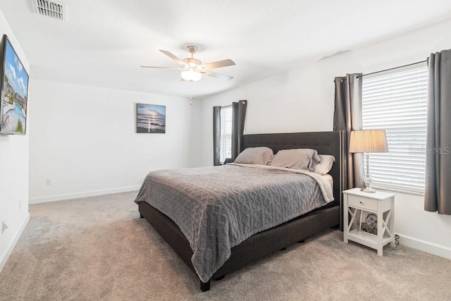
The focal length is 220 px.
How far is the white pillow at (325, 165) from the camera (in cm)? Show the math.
Edges: (328, 154), (321, 175)
Real span ≈ 29.8 cm
Span in the image = sqrt((328 - 321)^2 + (175 - 154)^2) = 22 px
Depth = focal length * real span / span in the image = 220 * 29.8 / 22 = 298.0 cm
